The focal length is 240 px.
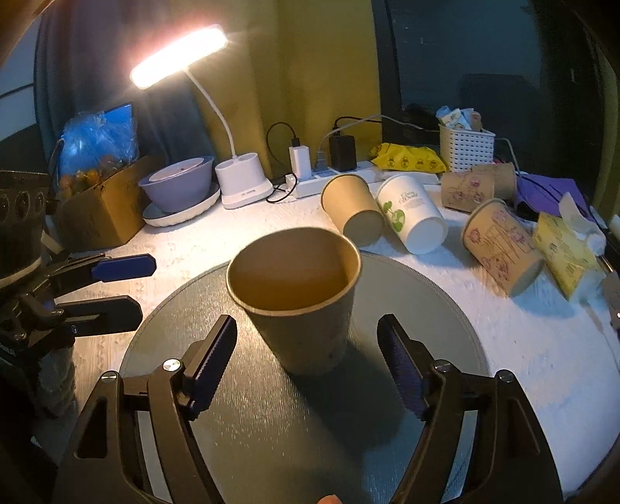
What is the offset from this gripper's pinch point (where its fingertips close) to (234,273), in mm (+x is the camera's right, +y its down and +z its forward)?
(-41, -26, 1)

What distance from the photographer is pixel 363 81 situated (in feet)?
1.139

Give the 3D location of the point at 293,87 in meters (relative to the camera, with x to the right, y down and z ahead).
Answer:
(-0.023, -0.316, 0.371)

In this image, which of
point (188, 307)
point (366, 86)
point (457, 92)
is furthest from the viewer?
point (457, 92)

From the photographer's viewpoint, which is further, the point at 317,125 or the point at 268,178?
the point at 268,178

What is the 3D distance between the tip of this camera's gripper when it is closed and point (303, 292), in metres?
0.041

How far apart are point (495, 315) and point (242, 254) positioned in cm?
21.7

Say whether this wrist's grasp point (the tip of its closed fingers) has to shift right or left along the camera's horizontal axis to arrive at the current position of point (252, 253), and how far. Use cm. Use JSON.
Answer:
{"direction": "left", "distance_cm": 3.4}

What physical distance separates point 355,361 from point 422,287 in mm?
99

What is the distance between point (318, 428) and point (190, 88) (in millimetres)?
537

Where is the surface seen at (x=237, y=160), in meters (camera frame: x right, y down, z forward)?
(-0.136, -0.186, 0.436)

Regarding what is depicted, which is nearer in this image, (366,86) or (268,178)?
(366,86)

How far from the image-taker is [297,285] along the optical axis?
6.57 inches

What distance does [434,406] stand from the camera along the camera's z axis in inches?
2.19

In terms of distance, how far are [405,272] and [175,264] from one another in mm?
288

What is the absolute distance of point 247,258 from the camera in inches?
5.57

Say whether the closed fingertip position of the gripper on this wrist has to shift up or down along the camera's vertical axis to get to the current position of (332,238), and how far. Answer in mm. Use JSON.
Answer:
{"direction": "up", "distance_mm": 46}

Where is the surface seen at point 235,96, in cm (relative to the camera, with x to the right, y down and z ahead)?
(-13.1, -29.3, 36.1)

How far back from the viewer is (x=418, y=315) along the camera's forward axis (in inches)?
7.08

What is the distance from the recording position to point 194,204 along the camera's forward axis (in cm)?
41.3

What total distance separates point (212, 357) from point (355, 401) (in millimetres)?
101

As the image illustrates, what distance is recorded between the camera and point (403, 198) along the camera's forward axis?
243 mm

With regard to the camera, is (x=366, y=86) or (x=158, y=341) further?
(x=366, y=86)

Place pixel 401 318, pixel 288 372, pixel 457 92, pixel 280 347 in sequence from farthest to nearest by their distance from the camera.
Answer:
pixel 457 92
pixel 401 318
pixel 288 372
pixel 280 347

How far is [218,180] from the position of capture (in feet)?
1.449

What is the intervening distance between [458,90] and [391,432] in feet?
2.541

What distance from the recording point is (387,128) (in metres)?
0.427
